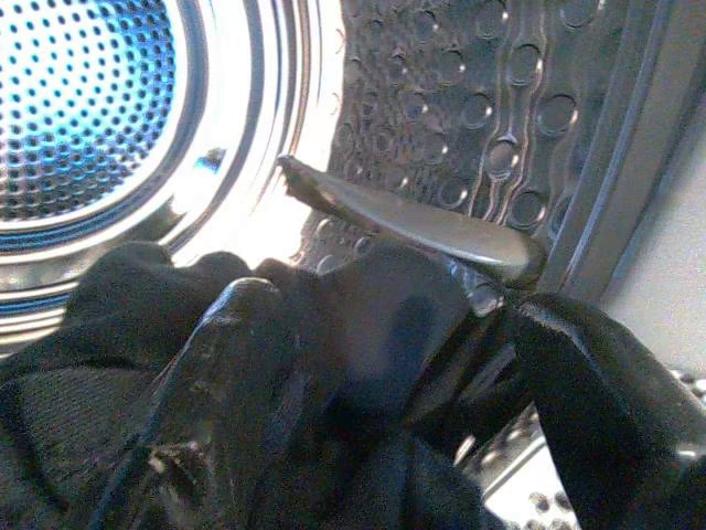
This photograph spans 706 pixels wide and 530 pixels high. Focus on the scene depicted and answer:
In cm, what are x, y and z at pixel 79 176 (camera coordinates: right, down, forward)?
(-28.4, -9.0, 45.4)

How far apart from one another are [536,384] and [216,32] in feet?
1.647

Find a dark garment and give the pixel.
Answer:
(364, 320)

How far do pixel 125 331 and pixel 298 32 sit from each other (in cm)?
45.7

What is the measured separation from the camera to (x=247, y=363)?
0.075 m

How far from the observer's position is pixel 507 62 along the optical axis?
0.909 feet

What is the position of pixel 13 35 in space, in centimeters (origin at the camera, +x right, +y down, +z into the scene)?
(-31.2, -20.7, 40.5)

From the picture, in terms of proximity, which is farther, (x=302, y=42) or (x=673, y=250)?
(x=302, y=42)

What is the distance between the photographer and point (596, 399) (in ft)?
0.227

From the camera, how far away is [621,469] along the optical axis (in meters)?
0.064

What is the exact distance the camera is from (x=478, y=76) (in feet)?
1.001

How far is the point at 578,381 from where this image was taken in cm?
7.4

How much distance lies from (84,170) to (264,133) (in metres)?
0.189

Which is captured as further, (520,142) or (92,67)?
(92,67)

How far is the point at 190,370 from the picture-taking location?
6.6 cm

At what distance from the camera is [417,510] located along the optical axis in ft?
0.299

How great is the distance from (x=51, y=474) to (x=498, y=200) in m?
0.262
